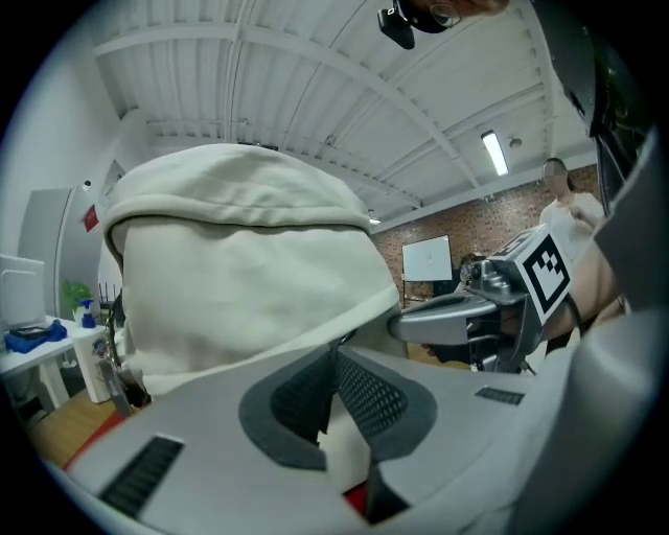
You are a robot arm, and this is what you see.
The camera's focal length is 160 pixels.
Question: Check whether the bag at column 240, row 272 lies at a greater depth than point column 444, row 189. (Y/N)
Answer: N

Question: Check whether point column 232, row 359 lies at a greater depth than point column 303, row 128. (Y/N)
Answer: N

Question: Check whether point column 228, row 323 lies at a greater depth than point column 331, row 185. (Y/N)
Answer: N

